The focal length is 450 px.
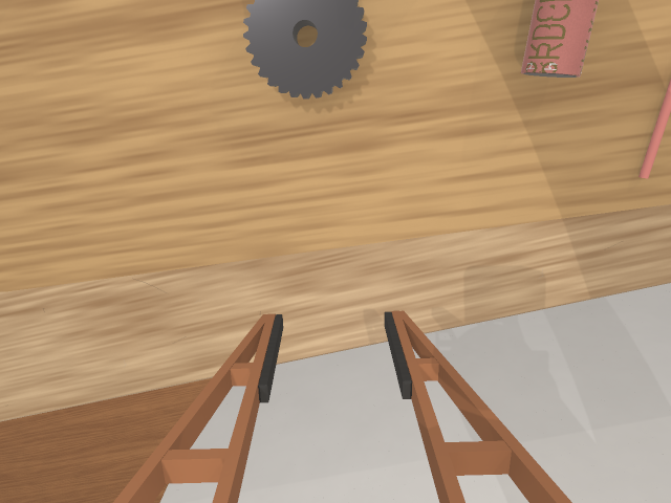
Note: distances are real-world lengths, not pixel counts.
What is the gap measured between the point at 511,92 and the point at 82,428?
1613 millimetres

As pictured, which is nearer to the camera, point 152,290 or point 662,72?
point 662,72

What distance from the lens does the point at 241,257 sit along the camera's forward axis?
260mm

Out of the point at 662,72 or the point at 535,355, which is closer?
the point at 662,72

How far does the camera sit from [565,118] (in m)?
0.230

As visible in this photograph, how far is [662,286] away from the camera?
767 millimetres

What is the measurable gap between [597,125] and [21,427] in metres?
1.750

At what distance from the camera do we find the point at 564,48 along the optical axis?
0.644 feet

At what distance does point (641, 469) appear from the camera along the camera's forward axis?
46.8cm

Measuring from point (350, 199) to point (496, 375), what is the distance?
517 millimetres

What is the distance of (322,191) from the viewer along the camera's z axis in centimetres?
24.6

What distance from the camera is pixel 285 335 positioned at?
0.908 feet

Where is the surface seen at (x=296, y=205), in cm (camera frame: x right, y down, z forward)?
(-2.2, -2.5, 24.9)

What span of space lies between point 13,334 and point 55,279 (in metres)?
0.052

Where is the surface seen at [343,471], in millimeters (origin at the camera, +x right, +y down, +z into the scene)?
(10, 276, 565)

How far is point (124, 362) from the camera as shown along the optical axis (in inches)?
11.25
